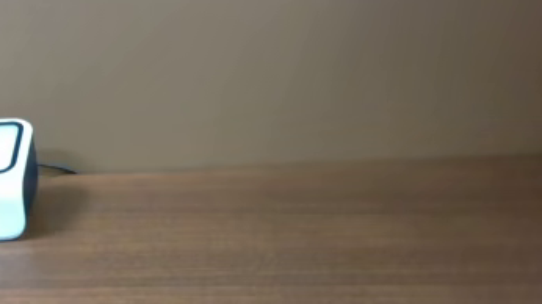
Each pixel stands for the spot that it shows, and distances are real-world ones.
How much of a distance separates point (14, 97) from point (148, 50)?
16.7 cm

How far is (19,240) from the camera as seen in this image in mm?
455

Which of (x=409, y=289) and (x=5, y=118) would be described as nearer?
(x=409, y=289)

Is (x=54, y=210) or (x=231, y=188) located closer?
(x=54, y=210)

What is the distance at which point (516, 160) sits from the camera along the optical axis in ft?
2.25

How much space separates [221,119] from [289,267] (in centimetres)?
23.2

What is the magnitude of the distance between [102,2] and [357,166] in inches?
13.99

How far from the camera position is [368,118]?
648mm

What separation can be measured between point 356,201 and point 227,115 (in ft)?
0.58

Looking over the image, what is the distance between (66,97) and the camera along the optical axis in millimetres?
568

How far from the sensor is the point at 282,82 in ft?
2.00

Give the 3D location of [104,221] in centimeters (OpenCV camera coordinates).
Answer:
(-17.0, 7.1, 49.6)

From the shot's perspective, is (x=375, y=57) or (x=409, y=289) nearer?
(x=409, y=289)

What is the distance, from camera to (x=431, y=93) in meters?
0.65

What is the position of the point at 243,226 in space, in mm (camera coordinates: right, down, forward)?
(-28, 74, 505)

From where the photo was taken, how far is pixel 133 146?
0.61 metres

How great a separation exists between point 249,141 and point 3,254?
0.32 metres

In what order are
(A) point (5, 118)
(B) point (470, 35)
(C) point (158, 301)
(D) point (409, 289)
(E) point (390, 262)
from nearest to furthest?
(C) point (158, 301)
(D) point (409, 289)
(E) point (390, 262)
(A) point (5, 118)
(B) point (470, 35)

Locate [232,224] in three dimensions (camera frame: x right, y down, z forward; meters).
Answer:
(-0.039, 0.072, 0.504)

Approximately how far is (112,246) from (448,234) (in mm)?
316

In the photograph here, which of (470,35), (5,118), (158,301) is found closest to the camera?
(158,301)

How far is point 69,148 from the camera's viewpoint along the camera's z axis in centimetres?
59.0

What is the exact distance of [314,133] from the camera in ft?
2.11
